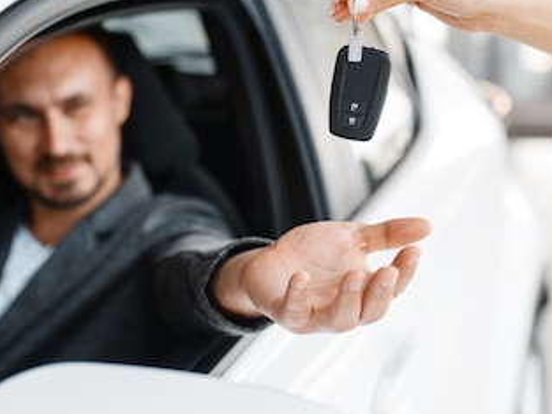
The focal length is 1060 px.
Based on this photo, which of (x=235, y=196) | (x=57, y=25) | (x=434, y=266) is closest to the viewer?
(x=57, y=25)

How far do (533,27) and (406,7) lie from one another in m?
1.39

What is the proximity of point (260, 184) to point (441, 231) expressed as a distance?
0.29m

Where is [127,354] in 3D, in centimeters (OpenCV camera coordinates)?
(-19, 19, 138)

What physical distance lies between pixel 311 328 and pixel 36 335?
507mm

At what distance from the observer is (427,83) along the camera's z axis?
2.08 m

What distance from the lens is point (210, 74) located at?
2065 millimetres

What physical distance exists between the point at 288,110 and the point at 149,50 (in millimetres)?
731

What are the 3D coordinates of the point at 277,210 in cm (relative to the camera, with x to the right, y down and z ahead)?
(0, 0, 158)

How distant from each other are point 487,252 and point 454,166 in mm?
159

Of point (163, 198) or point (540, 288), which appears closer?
point (163, 198)

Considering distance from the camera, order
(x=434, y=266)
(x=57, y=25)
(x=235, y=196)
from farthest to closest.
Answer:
(x=235, y=196), (x=434, y=266), (x=57, y=25)

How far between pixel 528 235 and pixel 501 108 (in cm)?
43

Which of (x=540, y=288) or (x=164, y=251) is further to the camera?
(x=540, y=288)

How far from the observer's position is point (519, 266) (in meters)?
2.02

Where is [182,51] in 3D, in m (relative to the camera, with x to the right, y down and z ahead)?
(-0.19, -0.32, 2.16)

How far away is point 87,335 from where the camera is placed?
54.6 inches

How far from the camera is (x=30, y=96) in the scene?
1630 millimetres

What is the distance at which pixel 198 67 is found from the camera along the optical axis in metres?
2.11

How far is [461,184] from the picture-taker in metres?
1.79

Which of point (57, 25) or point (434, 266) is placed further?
point (434, 266)

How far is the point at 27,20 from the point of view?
1035 millimetres

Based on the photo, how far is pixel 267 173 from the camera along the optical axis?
5.23ft
